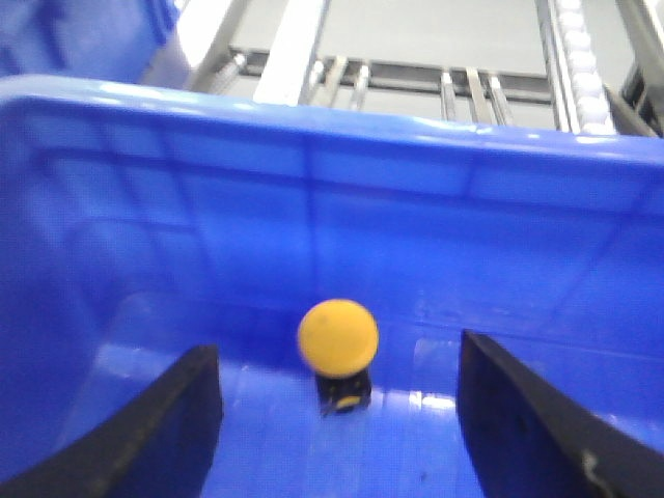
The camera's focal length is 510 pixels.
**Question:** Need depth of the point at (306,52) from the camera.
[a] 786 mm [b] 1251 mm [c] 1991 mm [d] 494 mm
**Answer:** [d]

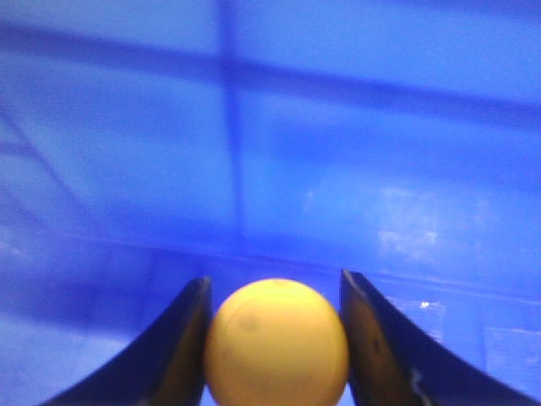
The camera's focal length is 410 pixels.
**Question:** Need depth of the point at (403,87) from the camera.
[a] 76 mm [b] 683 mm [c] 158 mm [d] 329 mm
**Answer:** [a]

